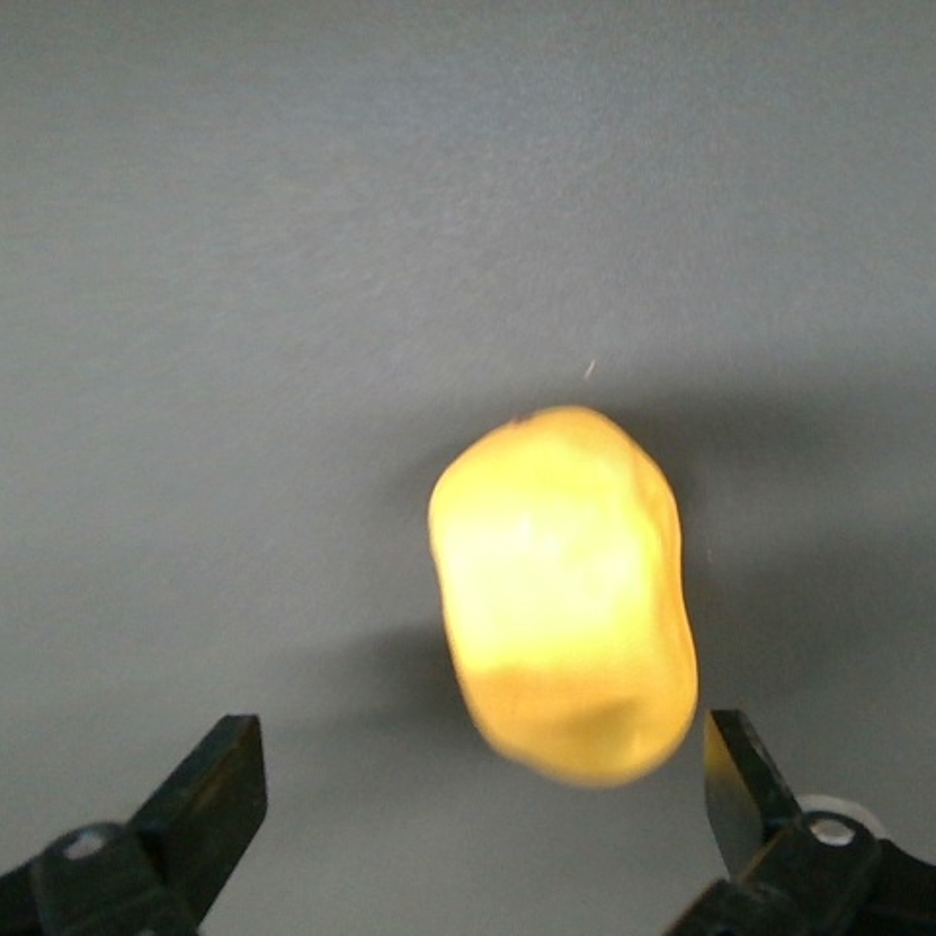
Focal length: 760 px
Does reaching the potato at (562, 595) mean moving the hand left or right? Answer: Right for the potato at (562, 595).
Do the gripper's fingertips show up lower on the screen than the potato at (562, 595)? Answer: Yes.
